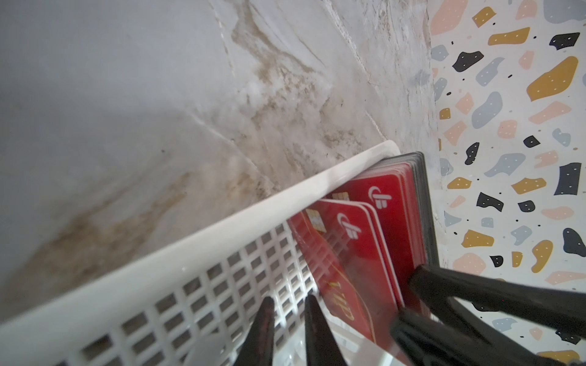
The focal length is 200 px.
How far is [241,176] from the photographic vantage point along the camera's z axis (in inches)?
3.84

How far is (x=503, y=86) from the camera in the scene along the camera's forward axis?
1.231 feet

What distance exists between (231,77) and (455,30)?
0.521 metres

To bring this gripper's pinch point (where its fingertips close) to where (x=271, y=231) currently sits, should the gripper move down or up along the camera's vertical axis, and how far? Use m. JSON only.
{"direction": "up", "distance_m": 0.030}

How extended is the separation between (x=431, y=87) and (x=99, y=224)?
1.554ft

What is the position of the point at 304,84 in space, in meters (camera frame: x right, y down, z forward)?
(0.009, -0.063, 0.131)

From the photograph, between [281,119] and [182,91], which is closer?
[182,91]

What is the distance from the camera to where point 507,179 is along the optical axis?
0.399 meters

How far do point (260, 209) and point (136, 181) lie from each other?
1.79 inches

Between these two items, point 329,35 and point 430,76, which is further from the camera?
point 430,76

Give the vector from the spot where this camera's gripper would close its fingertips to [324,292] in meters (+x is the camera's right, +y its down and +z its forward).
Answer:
(0.021, 0.008, 0.031)

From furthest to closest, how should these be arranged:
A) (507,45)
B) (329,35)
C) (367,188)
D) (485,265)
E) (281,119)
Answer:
(485,265) > (507,45) > (329,35) > (281,119) > (367,188)

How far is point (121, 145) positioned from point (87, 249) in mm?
31

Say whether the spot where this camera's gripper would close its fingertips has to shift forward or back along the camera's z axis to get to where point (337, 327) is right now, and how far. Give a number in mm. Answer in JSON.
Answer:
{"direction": "forward", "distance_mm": 37}

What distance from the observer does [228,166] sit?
0.093m

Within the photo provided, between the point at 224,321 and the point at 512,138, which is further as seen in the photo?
the point at 512,138

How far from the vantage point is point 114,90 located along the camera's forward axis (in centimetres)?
6.6

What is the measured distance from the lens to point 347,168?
0.087 m

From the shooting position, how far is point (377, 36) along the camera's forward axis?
213 mm

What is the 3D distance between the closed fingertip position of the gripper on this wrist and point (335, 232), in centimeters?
3.9

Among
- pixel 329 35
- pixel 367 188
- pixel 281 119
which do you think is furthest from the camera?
pixel 329 35

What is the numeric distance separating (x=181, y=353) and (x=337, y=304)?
84 mm

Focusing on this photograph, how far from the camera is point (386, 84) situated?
225 mm

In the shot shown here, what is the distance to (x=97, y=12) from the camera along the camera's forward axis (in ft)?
0.211

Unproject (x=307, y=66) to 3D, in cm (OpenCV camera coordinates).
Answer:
(1.2, -7.5, 13.4)

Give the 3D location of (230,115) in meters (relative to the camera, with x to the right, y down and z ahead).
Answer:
(-0.027, -0.032, 0.095)

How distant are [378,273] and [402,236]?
0.019m
